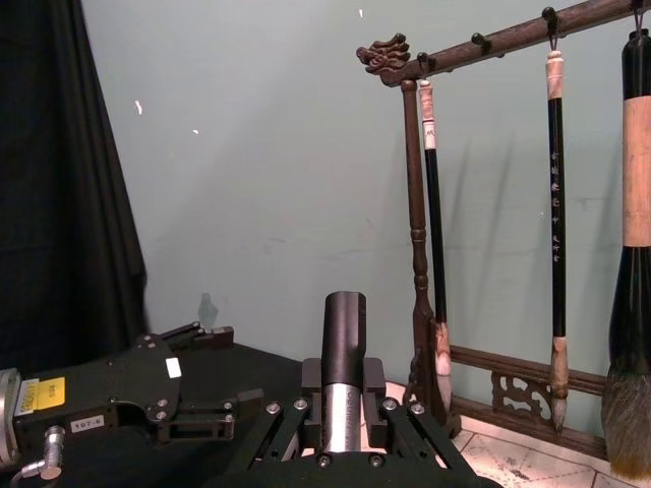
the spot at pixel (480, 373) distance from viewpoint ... 15.9 in
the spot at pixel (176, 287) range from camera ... 31.0 in
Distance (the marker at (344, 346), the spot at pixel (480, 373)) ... 11.7 in
